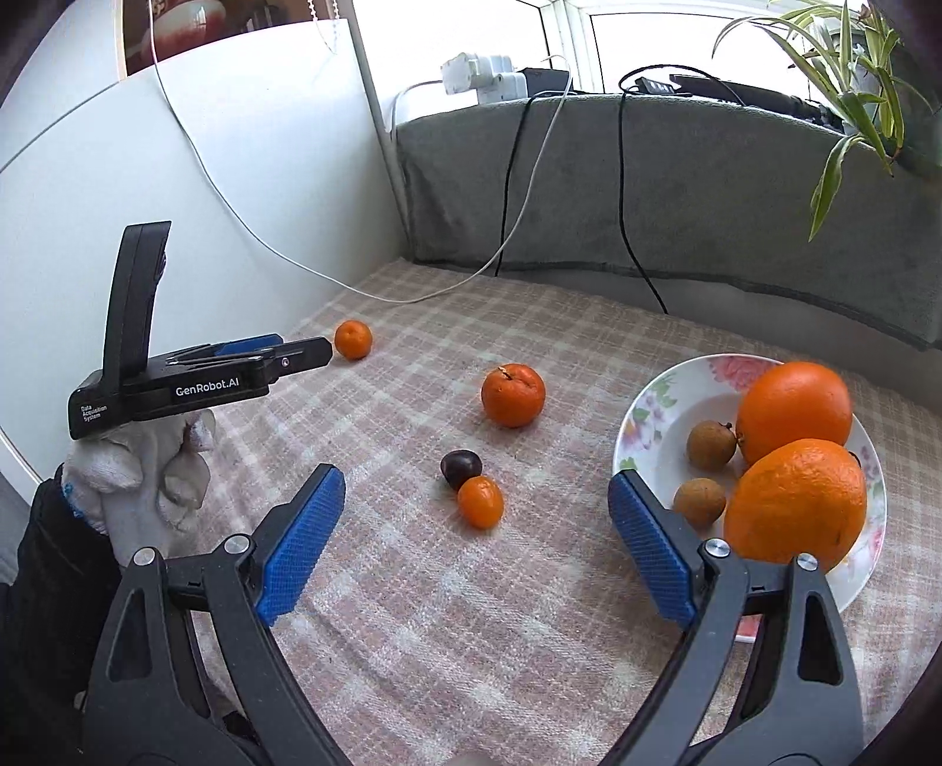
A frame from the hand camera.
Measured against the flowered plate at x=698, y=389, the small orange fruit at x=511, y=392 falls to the left in the image.
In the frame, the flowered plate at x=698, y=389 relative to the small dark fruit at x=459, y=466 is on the right.
